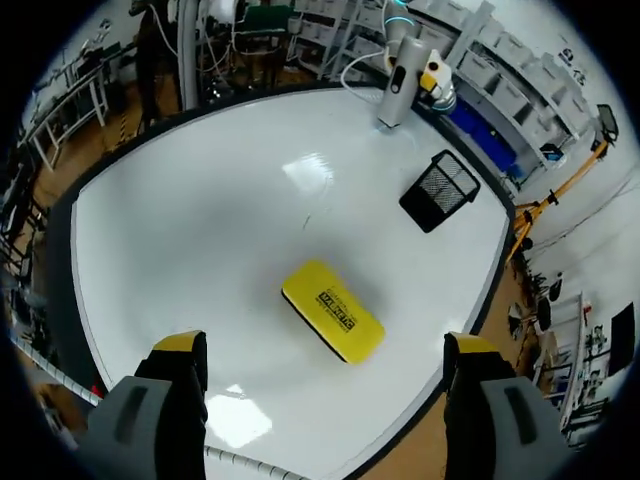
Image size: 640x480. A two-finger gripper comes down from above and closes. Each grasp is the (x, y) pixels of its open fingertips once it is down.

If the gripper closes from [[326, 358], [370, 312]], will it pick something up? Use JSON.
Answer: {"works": true}

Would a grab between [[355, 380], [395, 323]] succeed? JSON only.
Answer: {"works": false, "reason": "slips"}

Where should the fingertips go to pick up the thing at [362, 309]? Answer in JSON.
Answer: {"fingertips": [[304, 337], [353, 291]]}

